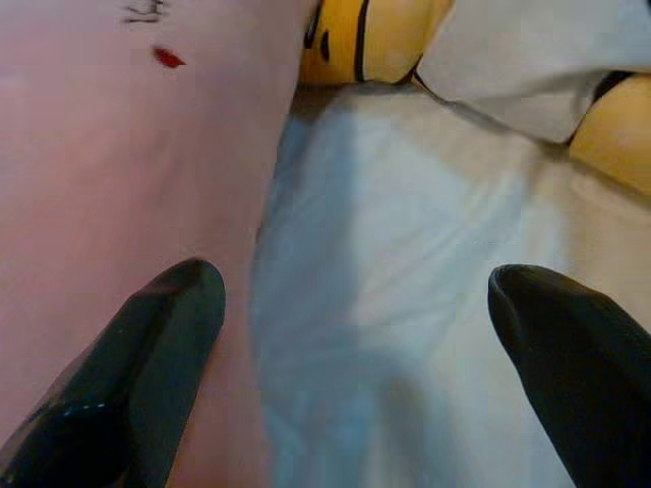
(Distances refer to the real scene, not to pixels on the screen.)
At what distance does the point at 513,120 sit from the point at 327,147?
10.9 cm

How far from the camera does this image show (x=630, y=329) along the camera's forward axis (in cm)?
6.6

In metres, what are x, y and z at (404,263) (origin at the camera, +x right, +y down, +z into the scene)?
(0.038, 0.010, 0.195)

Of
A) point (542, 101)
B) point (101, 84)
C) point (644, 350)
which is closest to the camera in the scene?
point (644, 350)

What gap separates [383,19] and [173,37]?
0.119 meters

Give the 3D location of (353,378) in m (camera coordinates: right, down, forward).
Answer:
(0.013, 0.060, 0.181)

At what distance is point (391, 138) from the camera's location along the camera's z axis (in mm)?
237

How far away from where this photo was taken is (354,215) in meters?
0.222

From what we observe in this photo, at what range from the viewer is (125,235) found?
4.45 inches

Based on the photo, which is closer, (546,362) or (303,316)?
(546,362)

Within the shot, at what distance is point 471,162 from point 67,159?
6.82 inches

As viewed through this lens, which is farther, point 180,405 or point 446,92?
point 446,92

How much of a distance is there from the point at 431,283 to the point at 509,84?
0.303 ft

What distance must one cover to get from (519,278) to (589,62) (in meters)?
0.115

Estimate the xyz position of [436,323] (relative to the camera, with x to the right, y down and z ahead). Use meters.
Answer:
(0.048, 0.035, 0.176)

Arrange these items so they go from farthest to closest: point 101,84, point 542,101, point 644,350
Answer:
point 542,101, point 101,84, point 644,350

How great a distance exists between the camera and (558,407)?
76 mm

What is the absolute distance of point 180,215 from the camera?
0.126m

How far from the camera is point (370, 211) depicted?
0.717 ft

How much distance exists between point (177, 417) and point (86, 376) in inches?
0.71

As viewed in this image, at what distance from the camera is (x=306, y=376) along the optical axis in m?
0.189

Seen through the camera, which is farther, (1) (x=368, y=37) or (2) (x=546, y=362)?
(1) (x=368, y=37)

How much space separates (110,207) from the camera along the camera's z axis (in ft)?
0.379
